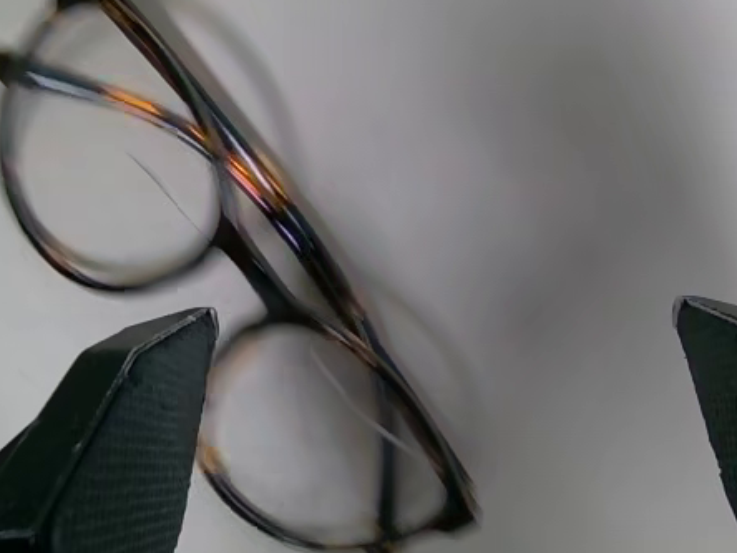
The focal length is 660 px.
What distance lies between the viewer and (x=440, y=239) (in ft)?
0.49

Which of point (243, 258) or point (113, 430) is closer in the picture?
point (113, 430)

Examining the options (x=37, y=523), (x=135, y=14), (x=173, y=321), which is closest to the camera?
(x=37, y=523)

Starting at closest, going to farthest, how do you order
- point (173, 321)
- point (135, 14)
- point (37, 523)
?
point (37, 523) < point (173, 321) < point (135, 14)

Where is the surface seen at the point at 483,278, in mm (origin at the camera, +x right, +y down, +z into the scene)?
(27, 0, 151)

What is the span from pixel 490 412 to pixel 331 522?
0.04 m

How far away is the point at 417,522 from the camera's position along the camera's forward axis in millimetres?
148

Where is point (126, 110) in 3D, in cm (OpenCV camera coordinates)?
(-5.0, -3.4, 13.6)

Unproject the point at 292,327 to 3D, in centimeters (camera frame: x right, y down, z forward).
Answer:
(-1.6, 1.1, 14.5)

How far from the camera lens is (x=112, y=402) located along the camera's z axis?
6.8 cm

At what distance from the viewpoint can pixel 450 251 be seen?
0.15 m

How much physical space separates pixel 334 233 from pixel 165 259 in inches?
1.43

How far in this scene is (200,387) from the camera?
0.308 feet

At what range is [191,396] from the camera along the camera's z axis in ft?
0.30

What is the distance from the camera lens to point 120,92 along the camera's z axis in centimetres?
13.6

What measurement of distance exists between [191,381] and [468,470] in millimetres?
81

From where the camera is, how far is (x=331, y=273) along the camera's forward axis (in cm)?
14.4

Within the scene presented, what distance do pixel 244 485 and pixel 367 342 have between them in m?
0.04

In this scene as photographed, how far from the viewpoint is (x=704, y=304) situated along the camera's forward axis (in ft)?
0.30

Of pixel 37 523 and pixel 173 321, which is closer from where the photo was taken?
pixel 37 523

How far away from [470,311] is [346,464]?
0.145 feet

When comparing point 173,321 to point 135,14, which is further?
point 135,14

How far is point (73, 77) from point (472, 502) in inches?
4.89
